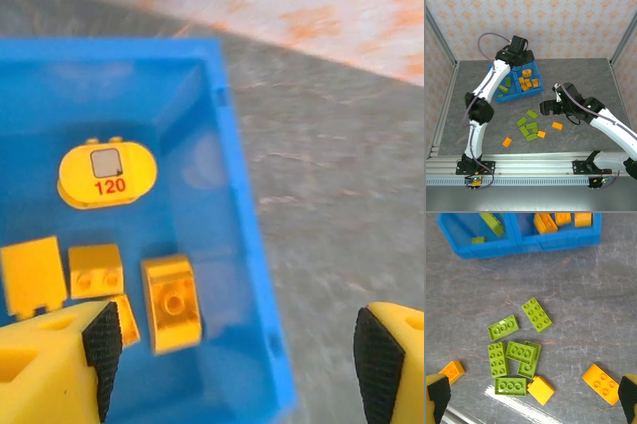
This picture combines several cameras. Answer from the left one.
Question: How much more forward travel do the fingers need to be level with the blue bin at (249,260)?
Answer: Around 0.117 m to go.

